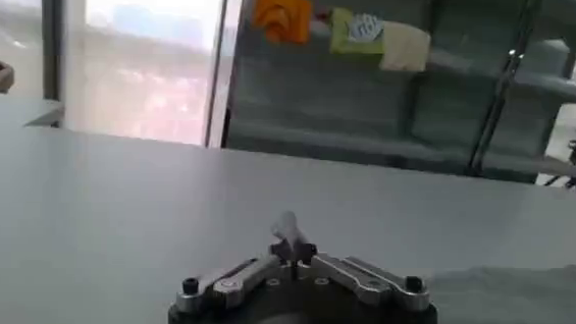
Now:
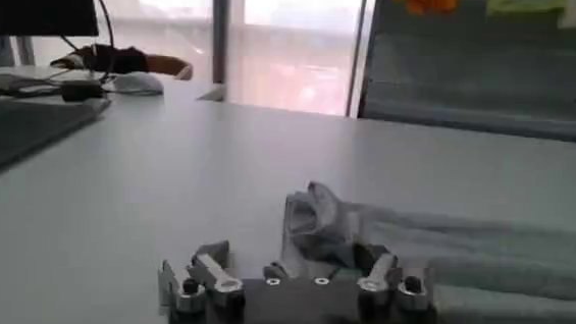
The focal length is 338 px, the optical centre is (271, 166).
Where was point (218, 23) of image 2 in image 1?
[50, 18]
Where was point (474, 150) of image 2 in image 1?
[342, 185]
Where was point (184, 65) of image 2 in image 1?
[0, 68]
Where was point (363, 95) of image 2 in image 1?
[228, 114]
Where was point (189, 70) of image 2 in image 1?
[8, 75]
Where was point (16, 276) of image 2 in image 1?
out of view
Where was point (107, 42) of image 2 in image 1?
out of view
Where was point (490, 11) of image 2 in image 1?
[333, 49]
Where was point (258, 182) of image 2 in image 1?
[133, 260]
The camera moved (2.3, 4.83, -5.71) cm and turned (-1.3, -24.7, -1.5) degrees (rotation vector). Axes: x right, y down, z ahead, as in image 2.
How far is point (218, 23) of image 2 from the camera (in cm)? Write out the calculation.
In image 1: (50, 18)
Lens distortion: small
With the camera's turn undone = (50, 18) rotated by (1.3, 24.7, 1.5) degrees = (223, 29)
Shift in y = 29 - 23 = 6 px, too small to triangulate
Estimated depth ≈ 171.8 cm
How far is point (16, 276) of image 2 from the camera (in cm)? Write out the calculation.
In image 1: out of view, so can't triangulate
Estimated depth ≈ 19.5 cm
